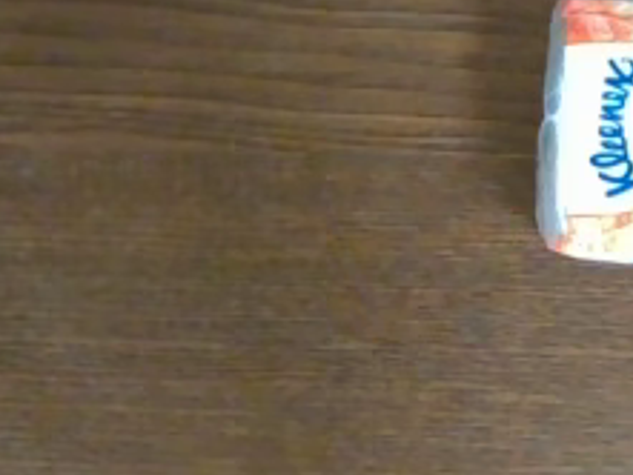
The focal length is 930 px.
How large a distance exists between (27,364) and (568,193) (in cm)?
12.8

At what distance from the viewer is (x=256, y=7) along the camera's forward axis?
0.22 meters

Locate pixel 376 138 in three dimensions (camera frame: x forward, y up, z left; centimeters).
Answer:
(21.3, 2.2, -1.4)

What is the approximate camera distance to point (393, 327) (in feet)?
0.70

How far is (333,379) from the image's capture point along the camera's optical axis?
0.21 m

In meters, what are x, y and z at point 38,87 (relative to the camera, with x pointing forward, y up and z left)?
(0.224, 0.032, 0.059)

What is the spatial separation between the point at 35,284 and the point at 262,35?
0.247 feet

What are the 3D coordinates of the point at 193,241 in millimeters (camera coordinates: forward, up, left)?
(220, -1, 26)

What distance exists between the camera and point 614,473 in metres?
0.21

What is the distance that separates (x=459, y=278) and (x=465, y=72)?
0.05m

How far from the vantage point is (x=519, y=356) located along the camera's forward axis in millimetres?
209

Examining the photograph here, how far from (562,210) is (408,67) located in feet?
0.17

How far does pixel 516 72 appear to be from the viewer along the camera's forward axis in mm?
208

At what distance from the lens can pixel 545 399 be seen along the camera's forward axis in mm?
208

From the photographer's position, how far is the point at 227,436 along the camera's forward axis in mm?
219

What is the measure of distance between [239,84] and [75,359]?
2.84 inches

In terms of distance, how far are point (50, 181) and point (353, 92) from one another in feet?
0.23

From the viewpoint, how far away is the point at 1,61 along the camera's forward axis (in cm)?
22.6
